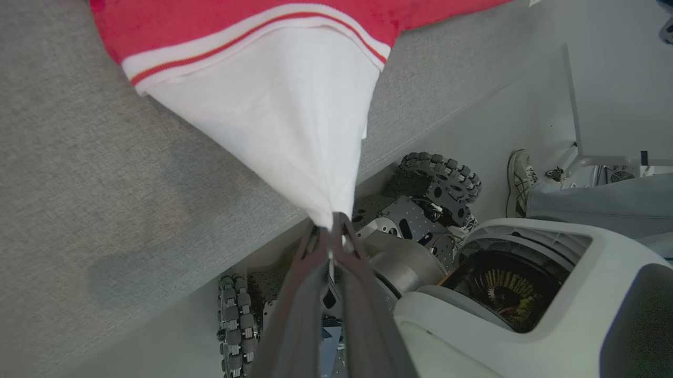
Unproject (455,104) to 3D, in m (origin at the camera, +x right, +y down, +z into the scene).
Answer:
(0.145, -0.118, 0.309)

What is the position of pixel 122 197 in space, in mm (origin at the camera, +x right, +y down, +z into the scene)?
(-131, -2, 154)

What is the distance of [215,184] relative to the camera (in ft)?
0.599

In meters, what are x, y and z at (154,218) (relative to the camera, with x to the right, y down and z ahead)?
(-0.120, 0.012, 0.166)

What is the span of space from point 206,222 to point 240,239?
3.0 centimetres

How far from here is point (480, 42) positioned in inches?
12.81

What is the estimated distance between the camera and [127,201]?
0.155m

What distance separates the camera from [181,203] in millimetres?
173

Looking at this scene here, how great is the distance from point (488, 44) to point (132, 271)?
1.507 feet

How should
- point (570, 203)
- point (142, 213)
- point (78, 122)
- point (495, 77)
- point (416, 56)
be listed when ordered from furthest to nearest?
1. point (570, 203)
2. point (495, 77)
3. point (416, 56)
4. point (142, 213)
5. point (78, 122)

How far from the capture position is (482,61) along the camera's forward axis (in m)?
0.330

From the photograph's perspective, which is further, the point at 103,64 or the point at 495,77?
the point at 495,77

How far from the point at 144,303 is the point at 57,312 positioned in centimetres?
4.6

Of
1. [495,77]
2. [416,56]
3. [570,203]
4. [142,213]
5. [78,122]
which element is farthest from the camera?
[570,203]

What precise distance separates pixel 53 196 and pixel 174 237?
2.65 inches

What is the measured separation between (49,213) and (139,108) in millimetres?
77

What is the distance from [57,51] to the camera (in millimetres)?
124

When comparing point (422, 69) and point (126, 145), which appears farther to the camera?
point (422, 69)

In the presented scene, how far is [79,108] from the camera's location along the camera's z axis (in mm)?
134

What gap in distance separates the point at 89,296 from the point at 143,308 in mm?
33

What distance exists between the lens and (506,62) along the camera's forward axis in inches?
14.11

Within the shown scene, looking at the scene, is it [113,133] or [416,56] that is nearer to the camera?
[113,133]

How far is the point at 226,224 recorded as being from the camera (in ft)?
0.636
